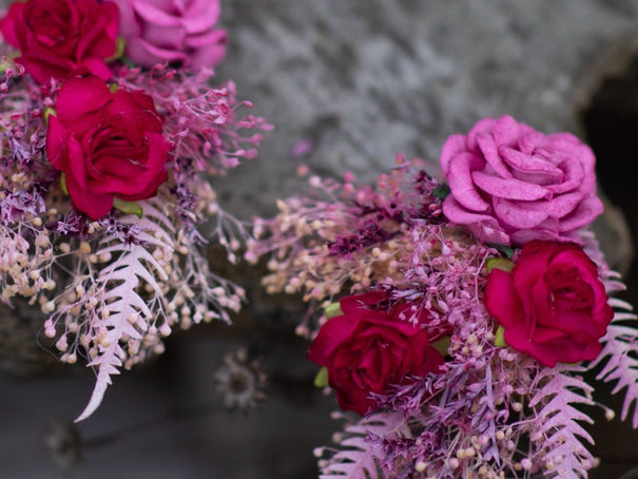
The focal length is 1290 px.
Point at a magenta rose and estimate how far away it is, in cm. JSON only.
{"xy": [519, 181], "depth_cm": 27.8}
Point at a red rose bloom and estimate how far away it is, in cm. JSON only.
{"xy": [105, 145], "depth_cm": 27.4}
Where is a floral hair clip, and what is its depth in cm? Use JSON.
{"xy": [464, 341], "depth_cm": 27.4}
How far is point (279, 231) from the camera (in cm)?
29.8
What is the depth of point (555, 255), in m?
0.272
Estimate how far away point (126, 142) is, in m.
0.274
